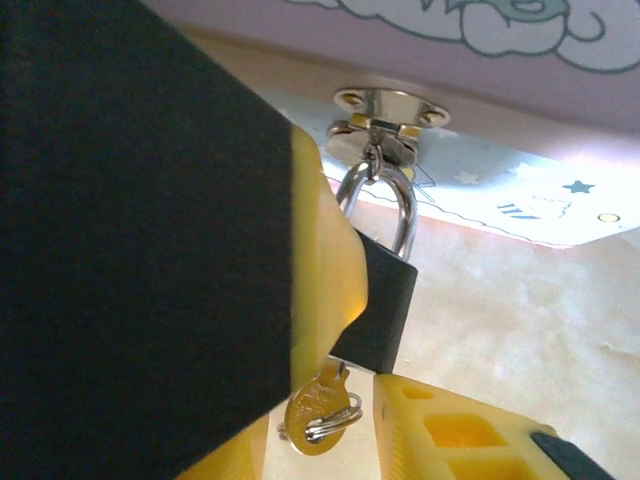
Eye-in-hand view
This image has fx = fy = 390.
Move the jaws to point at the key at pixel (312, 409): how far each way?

3 mm left, 0 mm down

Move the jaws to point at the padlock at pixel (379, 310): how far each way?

12 mm right, 20 mm up

